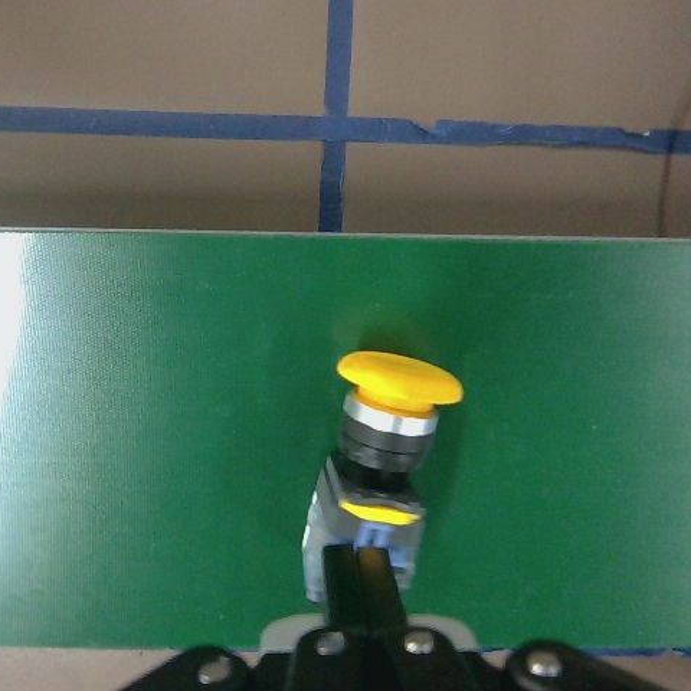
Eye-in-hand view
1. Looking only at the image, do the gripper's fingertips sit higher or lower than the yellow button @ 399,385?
lower
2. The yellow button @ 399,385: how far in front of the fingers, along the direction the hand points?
about 5.5 cm
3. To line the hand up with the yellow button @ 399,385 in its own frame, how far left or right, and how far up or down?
right: 1.8 cm / up: 4.1 cm
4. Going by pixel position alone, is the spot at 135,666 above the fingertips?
no
